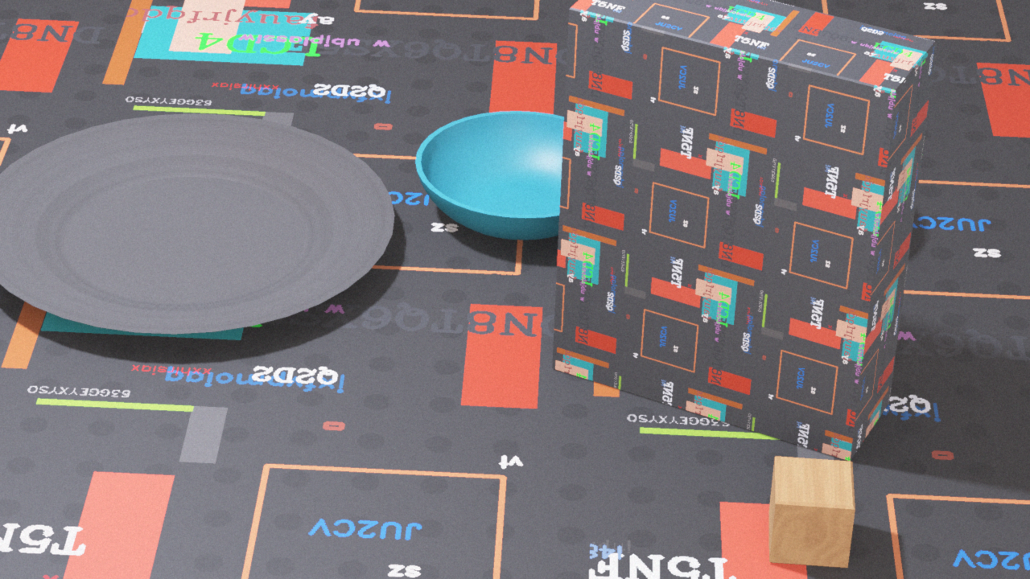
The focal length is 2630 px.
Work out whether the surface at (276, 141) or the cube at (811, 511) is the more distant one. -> the surface at (276, 141)
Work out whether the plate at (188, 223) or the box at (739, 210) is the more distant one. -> the plate
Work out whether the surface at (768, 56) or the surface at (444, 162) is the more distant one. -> the surface at (444, 162)
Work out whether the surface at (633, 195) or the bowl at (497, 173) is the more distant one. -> the bowl at (497, 173)
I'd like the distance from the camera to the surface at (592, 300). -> 130 centimeters
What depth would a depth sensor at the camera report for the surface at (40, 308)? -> 134 centimeters
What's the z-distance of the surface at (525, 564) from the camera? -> 120 centimeters
